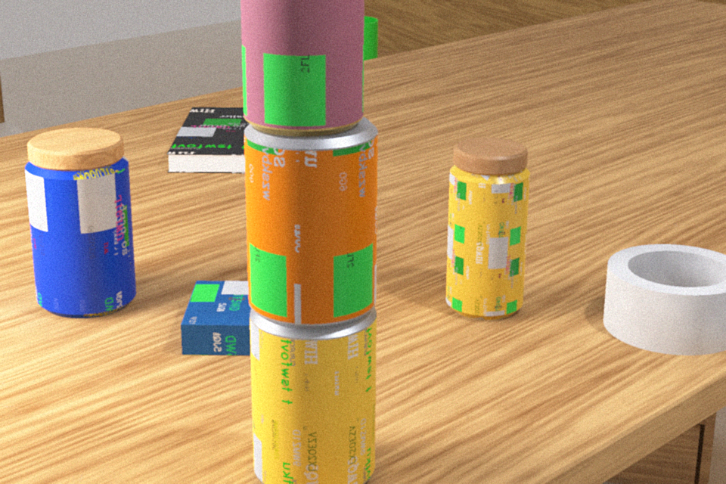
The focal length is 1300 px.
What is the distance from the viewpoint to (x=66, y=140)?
992 mm

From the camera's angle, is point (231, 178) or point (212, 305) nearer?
point (212, 305)

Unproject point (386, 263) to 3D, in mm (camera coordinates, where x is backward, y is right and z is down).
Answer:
(-1125, 21, 19)

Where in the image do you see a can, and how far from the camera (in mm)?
(311, 226), 701 mm

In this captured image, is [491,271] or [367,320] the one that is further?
[491,271]

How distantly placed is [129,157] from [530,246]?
48.7cm

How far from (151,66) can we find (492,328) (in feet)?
16.809

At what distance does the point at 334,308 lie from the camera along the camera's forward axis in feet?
2.363

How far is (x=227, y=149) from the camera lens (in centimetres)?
137.9

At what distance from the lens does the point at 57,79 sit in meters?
5.683

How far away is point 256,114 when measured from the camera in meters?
0.696

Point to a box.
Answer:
(217,320)

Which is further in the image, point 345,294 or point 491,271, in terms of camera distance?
point 491,271

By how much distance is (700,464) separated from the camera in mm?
2474

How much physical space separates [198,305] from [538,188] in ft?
1.560

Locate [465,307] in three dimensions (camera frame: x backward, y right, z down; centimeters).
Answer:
(-100.8, 8.0, 5.1)

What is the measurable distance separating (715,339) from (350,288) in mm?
357

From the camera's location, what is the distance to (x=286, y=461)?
75.5 centimetres

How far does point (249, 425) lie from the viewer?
0.850 m
